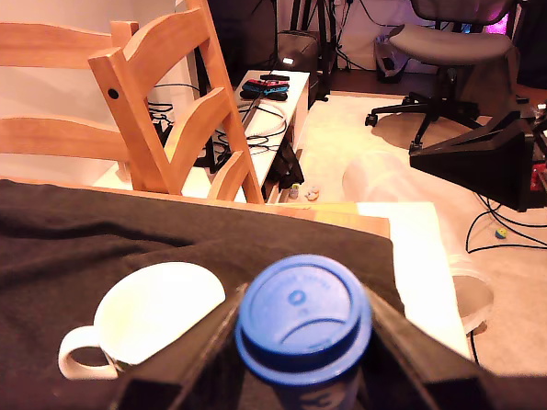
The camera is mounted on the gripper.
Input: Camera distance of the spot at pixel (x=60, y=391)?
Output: The spot at pixel (x=60, y=391) sits about 5.8 centimetres away.
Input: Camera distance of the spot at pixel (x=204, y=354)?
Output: The spot at pixel (x=204, y=354) sits about 9.0 centimetres away.
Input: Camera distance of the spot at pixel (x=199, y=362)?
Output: The spot at pixel (x=199, y=362) sits about 8.7 centimetres away.
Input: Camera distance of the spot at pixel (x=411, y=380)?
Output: The spot at pixel (x=411, y=380) sits about 8.0 centimetres away.
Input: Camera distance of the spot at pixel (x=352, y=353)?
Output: The spot at pixel (x=352, y=353) sits about 8.6 centimetres away.
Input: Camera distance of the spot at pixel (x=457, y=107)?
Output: The spot at pixel (x=457, y=107) sits about 204.7 centimetres away.
